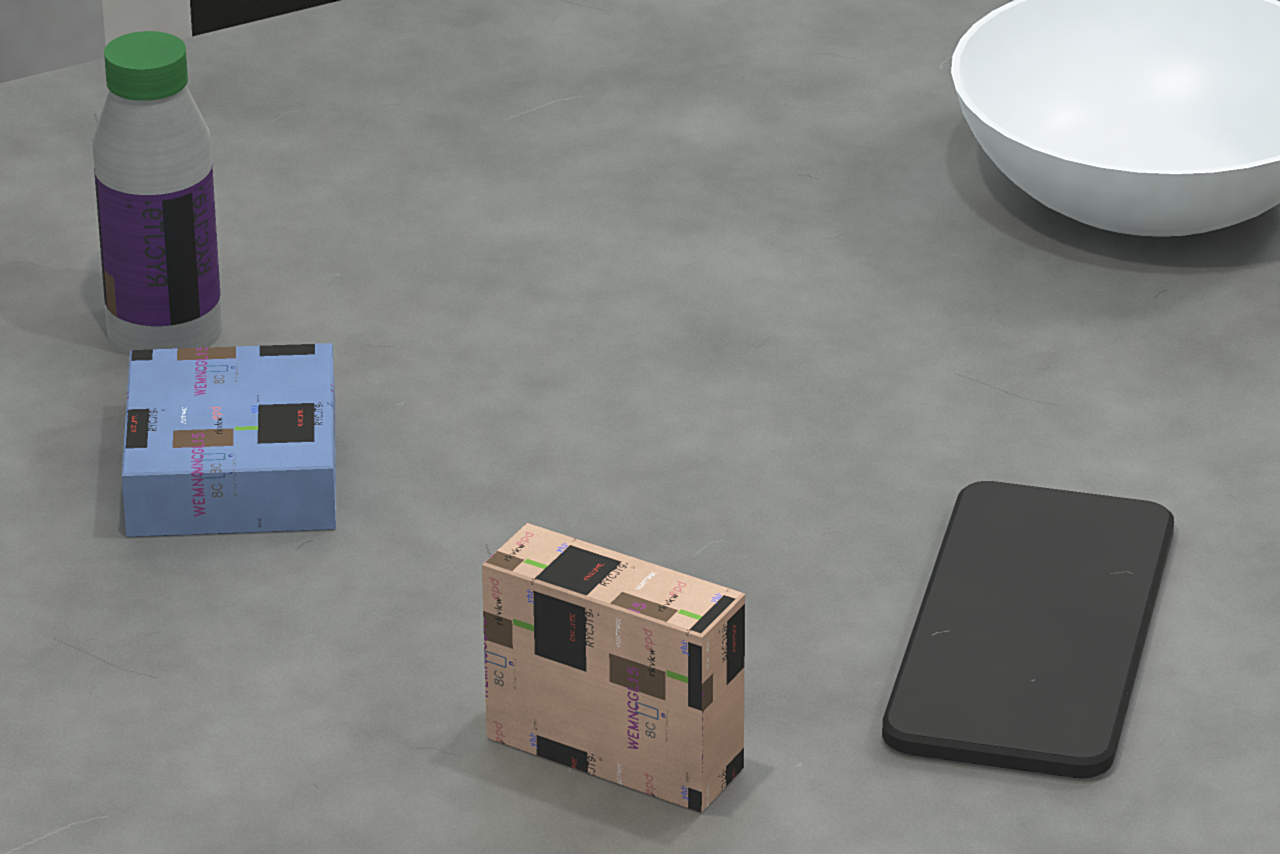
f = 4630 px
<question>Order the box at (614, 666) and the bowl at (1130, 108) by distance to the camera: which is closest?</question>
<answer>The box</answer>
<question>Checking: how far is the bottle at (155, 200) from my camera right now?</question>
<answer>Roughly 5.6 feet</answer>
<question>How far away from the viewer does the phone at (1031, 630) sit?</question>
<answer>Roughly 5.2 feet</answer>
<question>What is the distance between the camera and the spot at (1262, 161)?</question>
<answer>Roughly 5.8 feet</answer>
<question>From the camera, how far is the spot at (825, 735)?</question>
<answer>Roughly 5.1 feet</answer>
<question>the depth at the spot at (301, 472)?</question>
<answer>Roughly 5.4 feet</answer>
